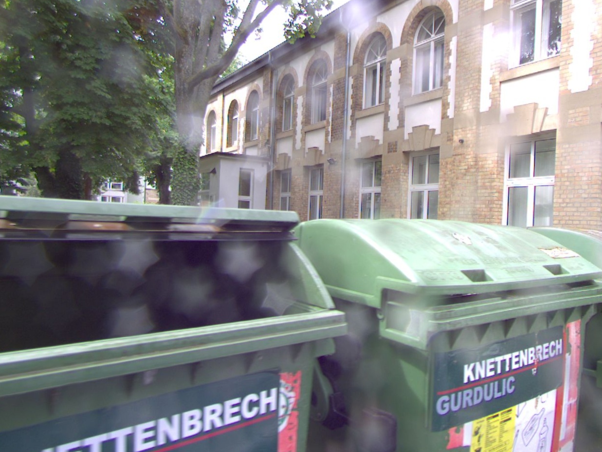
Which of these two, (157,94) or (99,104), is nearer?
(99,104)

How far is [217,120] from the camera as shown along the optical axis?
2338cm

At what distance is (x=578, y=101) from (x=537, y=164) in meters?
1.70

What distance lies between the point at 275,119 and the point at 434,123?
8.34m

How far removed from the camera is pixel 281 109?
61.3ft

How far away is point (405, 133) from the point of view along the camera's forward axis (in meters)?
12.3

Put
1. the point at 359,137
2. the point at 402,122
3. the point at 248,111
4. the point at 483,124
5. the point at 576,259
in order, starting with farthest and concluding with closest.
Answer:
the point at 248,111
the point at 359,137
the point at 402,122
the point at 483,124
the point at 576,259

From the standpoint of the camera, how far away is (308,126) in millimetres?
16504

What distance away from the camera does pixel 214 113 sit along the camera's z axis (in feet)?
78.3

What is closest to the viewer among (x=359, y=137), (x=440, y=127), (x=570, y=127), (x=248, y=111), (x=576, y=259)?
(x=576, y=259)

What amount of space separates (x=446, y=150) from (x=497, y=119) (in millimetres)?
1452

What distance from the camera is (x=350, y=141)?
566 inches

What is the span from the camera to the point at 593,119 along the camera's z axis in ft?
27.3

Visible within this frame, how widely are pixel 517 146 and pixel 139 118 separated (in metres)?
9.64

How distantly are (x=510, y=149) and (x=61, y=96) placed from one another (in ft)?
36.2

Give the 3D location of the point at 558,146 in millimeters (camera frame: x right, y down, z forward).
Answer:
(4817, -1420, 8837)

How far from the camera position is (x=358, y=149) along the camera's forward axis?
46.2 feet

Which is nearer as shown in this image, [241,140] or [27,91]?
[27,91]

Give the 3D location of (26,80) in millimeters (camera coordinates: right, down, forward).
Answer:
(-8675, -4414, 15307)

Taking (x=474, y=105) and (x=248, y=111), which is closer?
(x=474, y=105)

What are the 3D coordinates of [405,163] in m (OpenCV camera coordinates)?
(2.76, -1.59, 12.64)

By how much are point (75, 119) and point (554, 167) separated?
37.9 ft

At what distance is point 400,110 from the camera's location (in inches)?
495
